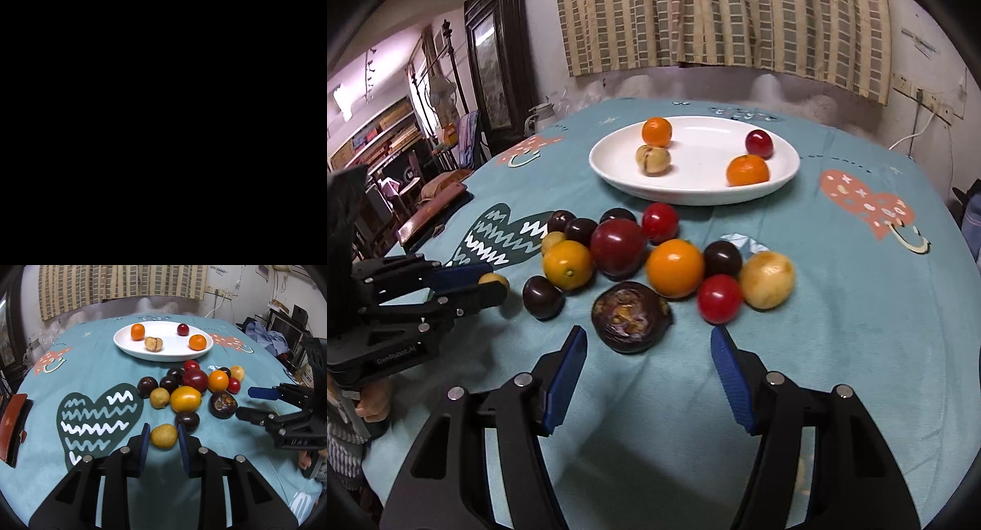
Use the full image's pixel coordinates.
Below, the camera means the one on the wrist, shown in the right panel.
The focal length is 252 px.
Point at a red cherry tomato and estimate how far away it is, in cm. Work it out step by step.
Pixel: (719, 299)
Endpoints: (697, 307), (741, 293)
Size in pixels = √((741 − 697)² + (307 − 293)²) = 46 px
Physical size ≈ 2.8 cm
Depth = focal length × physical size / size in pixels = 252 × 2.8 / 46 = 15.3 cm
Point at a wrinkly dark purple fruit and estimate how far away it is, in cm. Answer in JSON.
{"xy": [631, 317], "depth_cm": 14.1}
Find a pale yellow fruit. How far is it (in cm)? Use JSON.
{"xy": [767, 279], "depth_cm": 14.2}
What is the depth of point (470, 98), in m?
1.242
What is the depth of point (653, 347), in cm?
14.7
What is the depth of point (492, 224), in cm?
25.8
